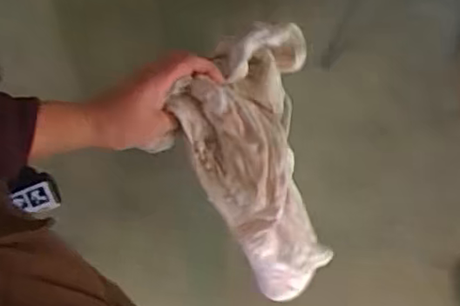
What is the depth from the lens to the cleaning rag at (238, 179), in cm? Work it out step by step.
Edges: (256, 22), (292, 299)
True span across the line of sight: about 28.1 cm
Apparent span = sqrt((292 - 256)^2 + (299 - 22)^2) = 279 px
Focal length: about 610 px
Distance from the camera = focal length * true span / apparent span = 610 * 28.1 / 279 = 61.4 cm
